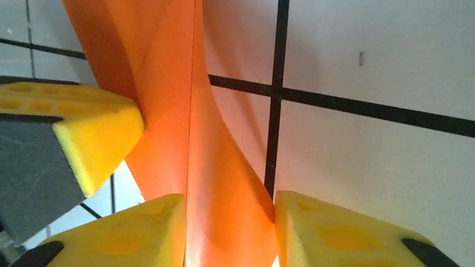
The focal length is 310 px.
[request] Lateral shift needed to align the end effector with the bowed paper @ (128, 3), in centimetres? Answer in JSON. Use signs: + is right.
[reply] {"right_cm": -4.5}
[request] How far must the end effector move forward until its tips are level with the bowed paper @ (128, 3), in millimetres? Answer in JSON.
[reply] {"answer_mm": 77}
